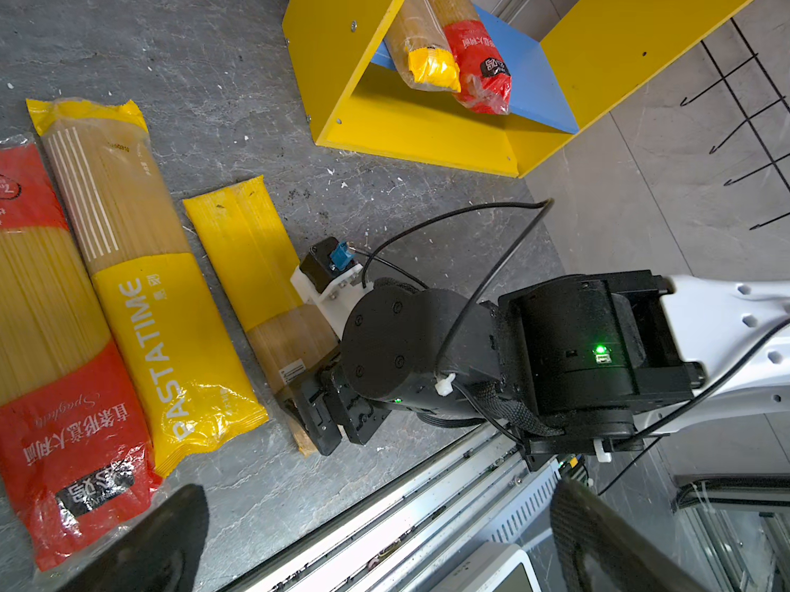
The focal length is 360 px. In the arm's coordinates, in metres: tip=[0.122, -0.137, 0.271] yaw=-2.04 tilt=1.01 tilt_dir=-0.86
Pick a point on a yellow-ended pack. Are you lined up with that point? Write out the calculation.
Yellow-ended pack: at (182, 360)
Where the gripper would land if lowered vertically: (213, 490)
Gap right in the image ≈ -0.044 m
Gap up in the image ≈ 0.091 m
Image right, in the arm's axes = (cos(yaw), sin(yaw)) = (cos(-2.04), sin(-2.04)) = (-0.452, -0.892)
Image up, in the arm's axes = (-sin(yaw), cos(yaw)) = (0.892, -0.452)
Move = gap right * image right + gap up * image up = -0.044 * (-0.452, -0.892) + 0.091 * (0.892, -0.452) = (0.101, -0.002) m
Target = tip + move = (0.122, -0.137) + (0.101, -0.002) = (0.223, -0.139) m
Length of the move = sqrt(0.101^2 + (-0.002)^2) = 0.101 m
Lined up (within 0.02 m)? 0.101 >= 0.02, so no
